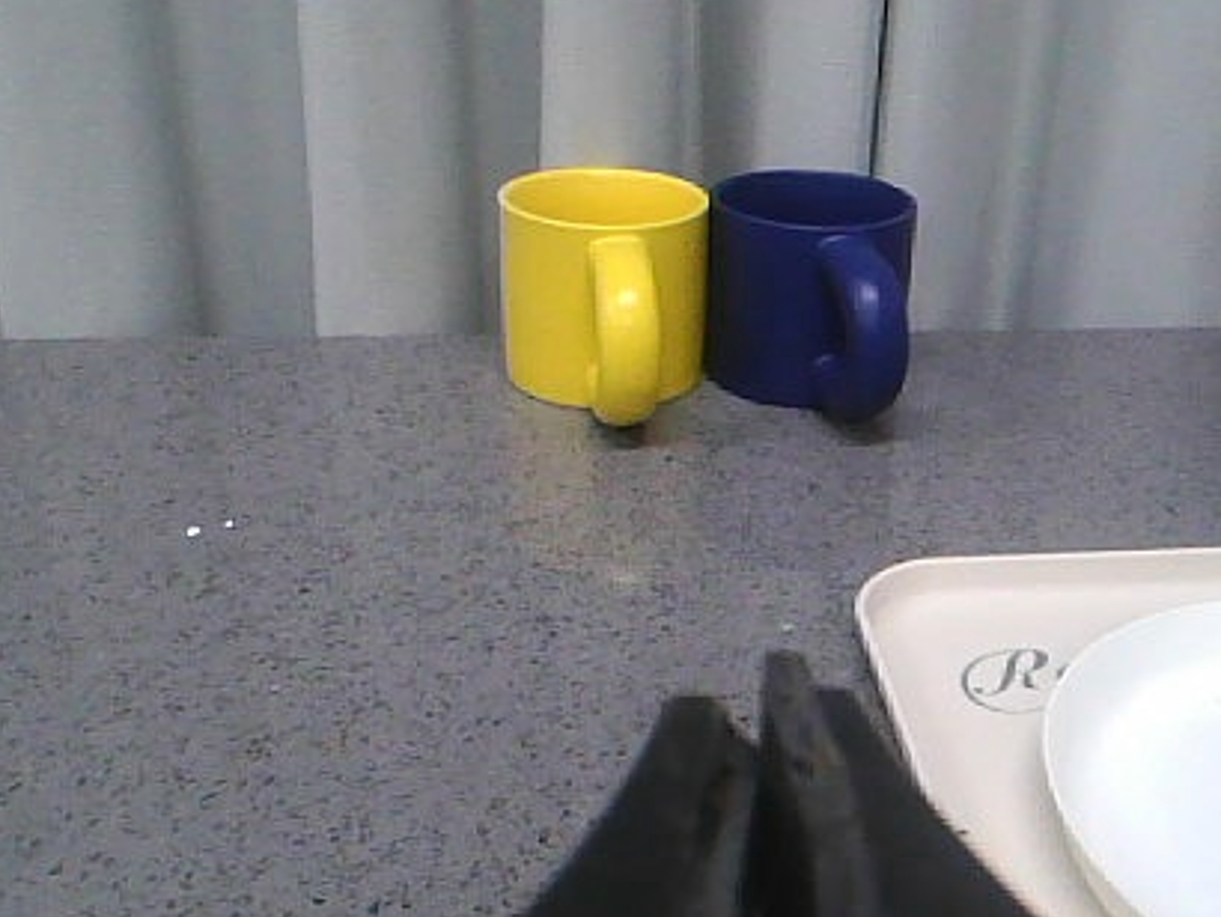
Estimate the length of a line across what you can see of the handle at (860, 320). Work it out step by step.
Physical size ≈ 7.4 cm
Edges: (860, 236), (860, 418)
Apparent size = 418 − 236 = 182 px
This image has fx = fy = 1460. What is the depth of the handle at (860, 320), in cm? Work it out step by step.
Distance from the camera = focal length × physical size ÷ apparent size = 1460 × 7.4 ÷ 182 = 59.4 cm
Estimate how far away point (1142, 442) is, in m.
0.613
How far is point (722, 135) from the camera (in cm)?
68.0
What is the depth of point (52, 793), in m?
0.384
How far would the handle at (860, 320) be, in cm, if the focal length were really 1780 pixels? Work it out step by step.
Distance from the camera = focal length × physical size ÷ apparent size = 1780 × 7.4 ÷ 182 = 72.4 cm
